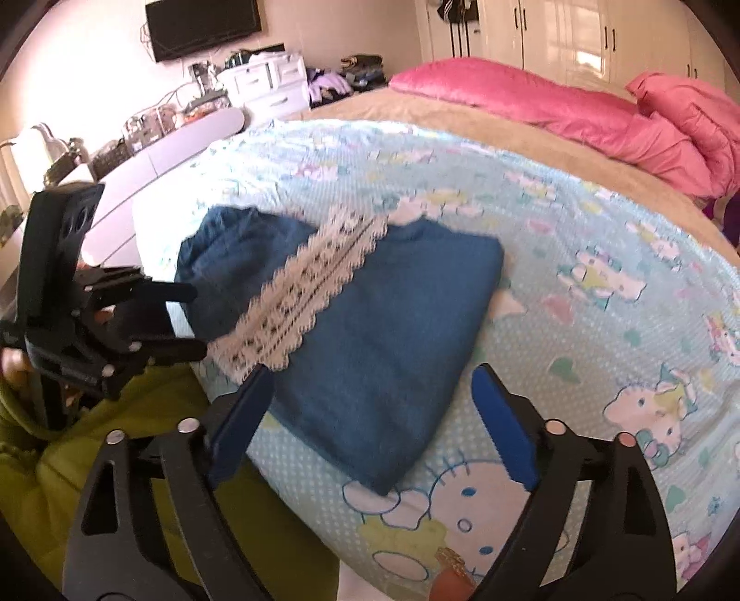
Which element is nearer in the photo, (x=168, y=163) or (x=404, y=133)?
(x=404, y=133)

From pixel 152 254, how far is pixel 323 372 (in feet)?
1.43

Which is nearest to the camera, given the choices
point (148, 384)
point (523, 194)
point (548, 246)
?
point (148, 384)

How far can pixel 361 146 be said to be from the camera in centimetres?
54.6

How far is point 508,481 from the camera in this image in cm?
12.6

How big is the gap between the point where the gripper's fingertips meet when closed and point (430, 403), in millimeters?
60

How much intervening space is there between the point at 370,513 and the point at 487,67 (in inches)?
57.28

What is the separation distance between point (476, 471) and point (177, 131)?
1.73 m

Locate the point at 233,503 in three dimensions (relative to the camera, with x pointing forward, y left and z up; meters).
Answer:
(0.137, 0.092, -0.141)

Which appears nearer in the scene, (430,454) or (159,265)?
(430,454)

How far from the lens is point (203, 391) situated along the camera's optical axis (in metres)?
0.24

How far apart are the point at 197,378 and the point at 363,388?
18.8cm

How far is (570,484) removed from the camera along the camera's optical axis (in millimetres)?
45

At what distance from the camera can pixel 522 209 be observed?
0.32 meters

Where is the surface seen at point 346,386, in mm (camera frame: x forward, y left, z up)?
(181, 16, -61)

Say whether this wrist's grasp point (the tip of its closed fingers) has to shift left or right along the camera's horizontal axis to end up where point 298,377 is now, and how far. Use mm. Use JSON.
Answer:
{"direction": "left", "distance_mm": 50}

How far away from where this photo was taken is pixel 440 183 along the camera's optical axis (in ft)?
1.27

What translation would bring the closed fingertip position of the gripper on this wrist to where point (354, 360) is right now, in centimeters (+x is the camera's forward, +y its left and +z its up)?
(6.5, 1.2, -0.9)

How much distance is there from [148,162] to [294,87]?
1044 mm

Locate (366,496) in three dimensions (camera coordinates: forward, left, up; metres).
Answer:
(0.140, 0.003, -0.122)

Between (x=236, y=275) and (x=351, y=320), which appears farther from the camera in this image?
(x=236, y=275)

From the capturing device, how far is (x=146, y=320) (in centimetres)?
28.1

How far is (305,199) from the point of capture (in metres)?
0.41

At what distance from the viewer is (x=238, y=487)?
0.488 feet

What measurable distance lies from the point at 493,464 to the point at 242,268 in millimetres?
276

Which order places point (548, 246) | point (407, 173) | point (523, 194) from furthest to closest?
point (407, 173), point (523, 194), point (548, 246)

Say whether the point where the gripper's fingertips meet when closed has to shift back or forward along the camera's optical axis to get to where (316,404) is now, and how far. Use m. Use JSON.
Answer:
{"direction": "forward", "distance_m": 0.042}
